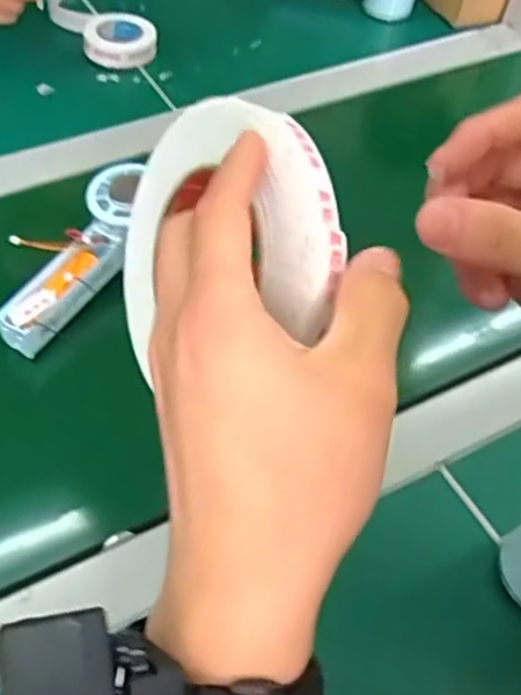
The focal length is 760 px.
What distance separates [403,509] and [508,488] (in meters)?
0.064

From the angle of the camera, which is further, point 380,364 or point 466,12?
point 466,12

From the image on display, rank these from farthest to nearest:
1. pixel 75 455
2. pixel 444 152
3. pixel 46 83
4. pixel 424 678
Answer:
pixel 75 455 → pixel 46 83 → pixel 424 678 → pixel 444 152

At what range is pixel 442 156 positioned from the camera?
27.4 centimetres

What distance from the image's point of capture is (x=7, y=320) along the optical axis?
1.558 ft

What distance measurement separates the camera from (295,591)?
0.215m

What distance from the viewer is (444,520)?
44.8 centimetres

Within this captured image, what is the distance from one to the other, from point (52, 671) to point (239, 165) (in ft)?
0.547

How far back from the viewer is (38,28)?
0.718 metres

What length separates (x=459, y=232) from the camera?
0.882 ft

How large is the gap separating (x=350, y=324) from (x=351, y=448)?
0.126 feet

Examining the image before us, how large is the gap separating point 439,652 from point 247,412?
255mm

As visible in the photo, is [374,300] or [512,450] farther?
[512,450]

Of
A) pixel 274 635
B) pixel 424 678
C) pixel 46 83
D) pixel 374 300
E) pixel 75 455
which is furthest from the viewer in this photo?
pixel 75 455

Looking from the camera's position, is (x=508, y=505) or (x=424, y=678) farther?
(x=508, y=505)

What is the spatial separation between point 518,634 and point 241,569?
0.257 m

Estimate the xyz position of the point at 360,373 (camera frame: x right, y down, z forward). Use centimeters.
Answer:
(2.9, 0.8, 22.3)

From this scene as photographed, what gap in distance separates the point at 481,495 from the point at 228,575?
27.7 cm

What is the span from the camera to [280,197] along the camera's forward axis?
10.47 inches

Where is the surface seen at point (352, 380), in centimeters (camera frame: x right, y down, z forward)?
(2.7, 1.0, 22.2)

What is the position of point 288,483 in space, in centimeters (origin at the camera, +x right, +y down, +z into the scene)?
(0.8, 3.9, 21.8)

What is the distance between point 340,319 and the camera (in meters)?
0.233

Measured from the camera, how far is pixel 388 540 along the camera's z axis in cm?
44.3
